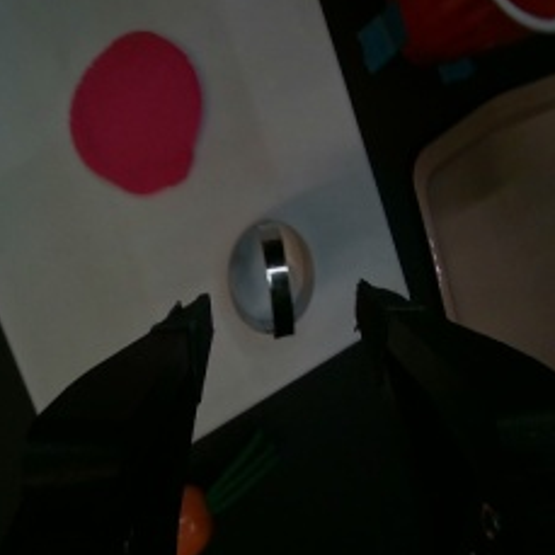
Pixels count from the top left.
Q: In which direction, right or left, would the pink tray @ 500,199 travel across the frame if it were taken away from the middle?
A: Right
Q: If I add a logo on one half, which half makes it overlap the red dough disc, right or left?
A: Left
